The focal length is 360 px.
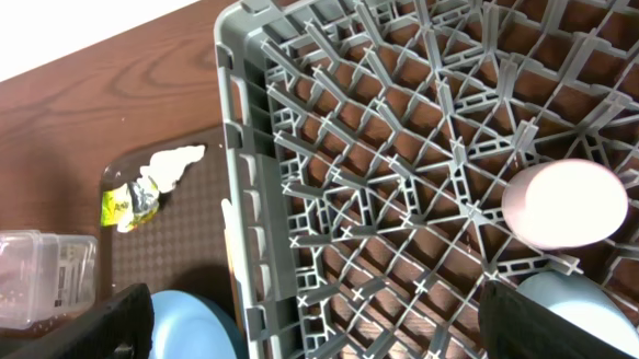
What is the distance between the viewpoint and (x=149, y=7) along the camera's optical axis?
1.839 feet

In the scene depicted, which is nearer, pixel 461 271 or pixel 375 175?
pixel 461 271

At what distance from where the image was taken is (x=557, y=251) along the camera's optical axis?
30.7 cm

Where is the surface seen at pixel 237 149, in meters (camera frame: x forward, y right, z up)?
(0.371, -0.085, 0.031)

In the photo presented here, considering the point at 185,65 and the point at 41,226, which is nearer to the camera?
the point at 185,65

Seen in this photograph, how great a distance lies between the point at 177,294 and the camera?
0.436m

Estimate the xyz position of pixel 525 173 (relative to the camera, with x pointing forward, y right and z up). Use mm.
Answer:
(284, 165, 5)

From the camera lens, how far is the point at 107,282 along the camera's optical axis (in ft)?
1.789

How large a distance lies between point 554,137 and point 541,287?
0.454 ft

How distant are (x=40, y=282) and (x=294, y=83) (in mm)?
438

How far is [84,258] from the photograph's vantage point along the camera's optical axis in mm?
539

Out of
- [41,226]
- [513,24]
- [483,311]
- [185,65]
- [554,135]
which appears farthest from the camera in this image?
[41,226]

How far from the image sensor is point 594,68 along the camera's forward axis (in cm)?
32.2

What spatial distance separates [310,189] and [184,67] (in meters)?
0.315

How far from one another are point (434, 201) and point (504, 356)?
28.9 centimetres

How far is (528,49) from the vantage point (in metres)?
0.346

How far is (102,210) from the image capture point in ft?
1.845

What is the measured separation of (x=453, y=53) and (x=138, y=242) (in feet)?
1.629

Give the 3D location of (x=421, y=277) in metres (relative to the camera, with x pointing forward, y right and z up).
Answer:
(0.342, 0.098, -0.095)

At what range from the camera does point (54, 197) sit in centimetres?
63.4

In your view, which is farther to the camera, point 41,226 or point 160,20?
point 41,226

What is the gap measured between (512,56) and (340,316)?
12.52 inches

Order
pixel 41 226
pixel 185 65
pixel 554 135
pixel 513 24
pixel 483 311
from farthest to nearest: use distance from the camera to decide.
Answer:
pixel 41 226 > pixel 185 65 > pixel 513 24 > pixel 554 135 > pixel 483 311
